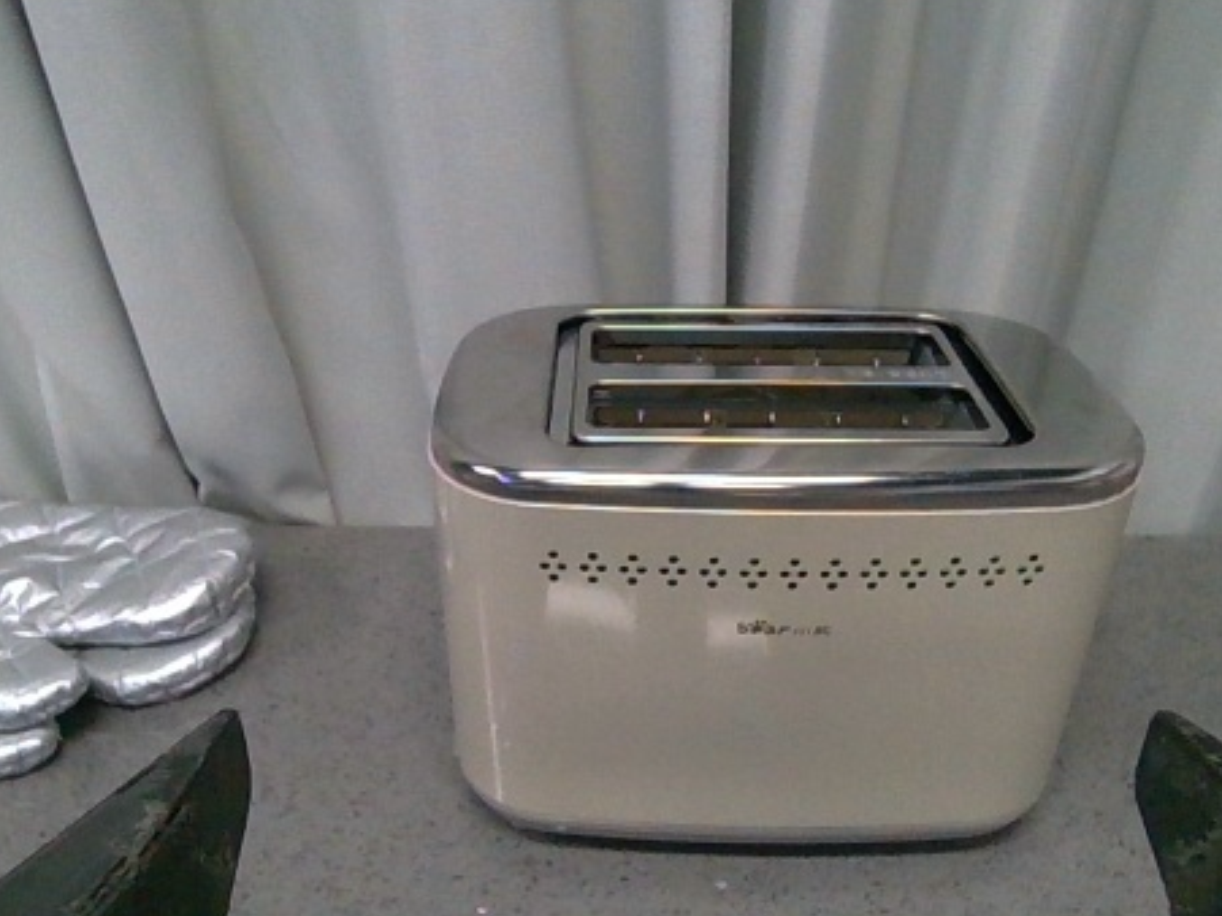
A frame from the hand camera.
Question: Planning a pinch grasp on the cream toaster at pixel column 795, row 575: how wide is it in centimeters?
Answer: 23.0

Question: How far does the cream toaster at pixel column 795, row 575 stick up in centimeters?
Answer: 18.1

